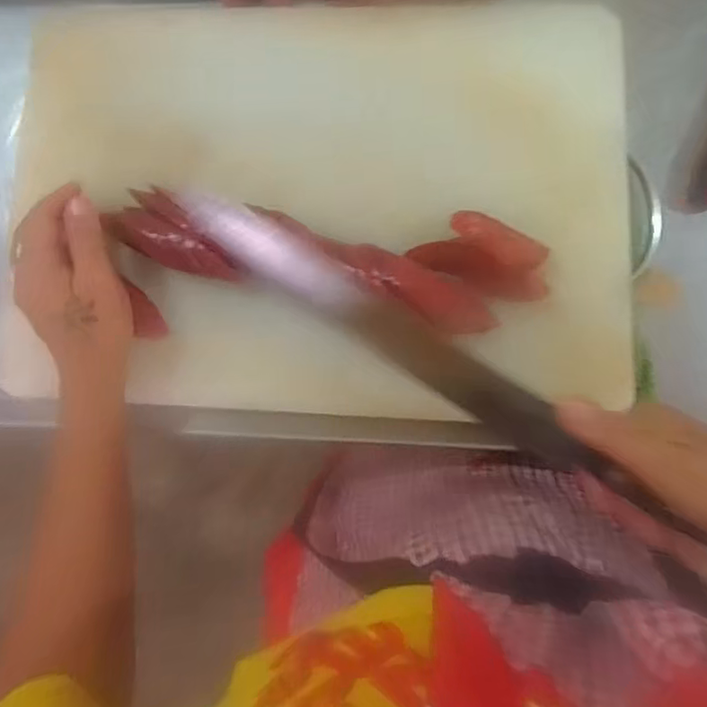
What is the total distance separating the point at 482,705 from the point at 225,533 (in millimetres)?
1034

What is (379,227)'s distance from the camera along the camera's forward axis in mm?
388

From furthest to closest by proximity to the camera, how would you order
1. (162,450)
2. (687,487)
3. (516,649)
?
(162,450) → (687,487) → (516,649)

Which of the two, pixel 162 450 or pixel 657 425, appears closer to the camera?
pixel 657 425

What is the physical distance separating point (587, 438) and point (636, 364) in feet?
0.354

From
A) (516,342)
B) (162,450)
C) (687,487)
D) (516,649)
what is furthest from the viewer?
(162,450)

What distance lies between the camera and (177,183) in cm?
38.6

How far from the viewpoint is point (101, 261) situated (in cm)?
33.2

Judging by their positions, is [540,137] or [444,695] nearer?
[444,695]

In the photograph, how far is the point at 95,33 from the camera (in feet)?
1.278

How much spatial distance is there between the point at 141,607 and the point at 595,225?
43.33 inches

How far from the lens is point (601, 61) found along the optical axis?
39.3 centimetres

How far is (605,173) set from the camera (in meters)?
0.399

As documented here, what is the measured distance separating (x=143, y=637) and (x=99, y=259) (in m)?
1.017

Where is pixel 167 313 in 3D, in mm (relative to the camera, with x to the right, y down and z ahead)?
(-131, -30, 388)

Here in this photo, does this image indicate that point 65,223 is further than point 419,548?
No

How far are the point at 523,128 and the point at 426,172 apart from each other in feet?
0.247

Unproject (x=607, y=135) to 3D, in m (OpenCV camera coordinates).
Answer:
(0.178, -0.156, 0.398)

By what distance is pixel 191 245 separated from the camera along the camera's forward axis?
0.362m

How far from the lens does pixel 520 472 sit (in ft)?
1.525

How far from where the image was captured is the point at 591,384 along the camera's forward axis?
389 mm

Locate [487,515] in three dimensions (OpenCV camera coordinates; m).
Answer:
(0.080, 0.095, 0.388)

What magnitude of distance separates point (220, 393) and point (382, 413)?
4.38 inches
